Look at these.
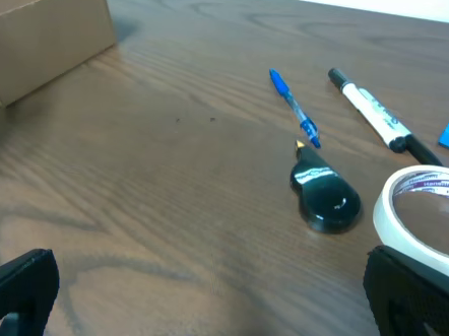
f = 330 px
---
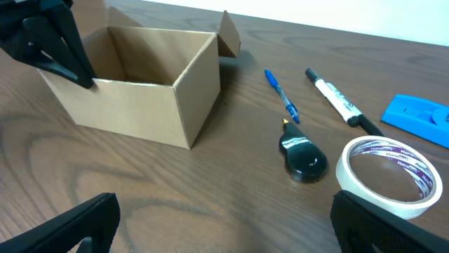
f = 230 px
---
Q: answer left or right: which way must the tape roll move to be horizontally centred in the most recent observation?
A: left
